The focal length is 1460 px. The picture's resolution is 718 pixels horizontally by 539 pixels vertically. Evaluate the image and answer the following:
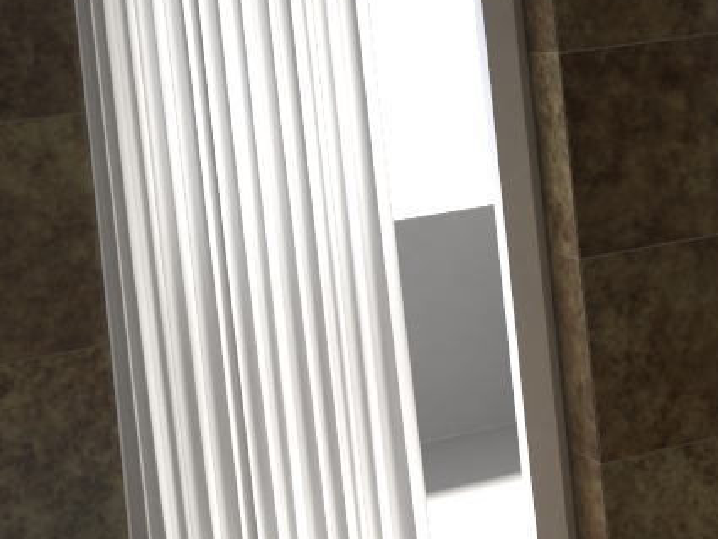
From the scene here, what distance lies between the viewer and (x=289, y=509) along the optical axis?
2385 millimetres

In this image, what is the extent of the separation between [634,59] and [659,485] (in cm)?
75

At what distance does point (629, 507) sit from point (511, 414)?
280 centimetres

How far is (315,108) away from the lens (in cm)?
231

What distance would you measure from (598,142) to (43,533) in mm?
1097

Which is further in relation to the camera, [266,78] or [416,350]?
[416,350]

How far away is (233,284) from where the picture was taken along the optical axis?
2.31 metres

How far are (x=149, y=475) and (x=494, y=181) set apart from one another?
31.0 inches

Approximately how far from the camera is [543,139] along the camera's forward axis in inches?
102

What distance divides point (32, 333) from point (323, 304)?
455 millimetres

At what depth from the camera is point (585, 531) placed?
8.87 feet

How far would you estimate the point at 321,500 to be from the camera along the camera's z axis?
239 cm

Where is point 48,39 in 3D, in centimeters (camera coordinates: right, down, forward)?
(-47, -35, 219)

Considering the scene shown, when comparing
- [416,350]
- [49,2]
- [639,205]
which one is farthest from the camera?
[416,350]

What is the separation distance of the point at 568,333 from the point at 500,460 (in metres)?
2.47

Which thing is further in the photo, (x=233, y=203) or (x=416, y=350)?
(x=416, y=350)

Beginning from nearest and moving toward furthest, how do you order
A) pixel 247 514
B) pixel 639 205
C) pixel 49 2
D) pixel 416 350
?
pixel 49 2 → pixel 247 514 → pixel 639 205 → pixel 416 350

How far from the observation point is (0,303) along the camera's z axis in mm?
2222

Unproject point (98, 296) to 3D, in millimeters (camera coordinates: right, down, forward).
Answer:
(-396, 37, 2268)

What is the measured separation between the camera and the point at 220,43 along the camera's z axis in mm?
2236

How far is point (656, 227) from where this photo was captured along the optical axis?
8.44 ft

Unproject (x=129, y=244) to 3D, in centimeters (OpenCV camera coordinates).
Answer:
(-35, -4, 223)

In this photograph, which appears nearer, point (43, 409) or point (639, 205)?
point (43, 409)
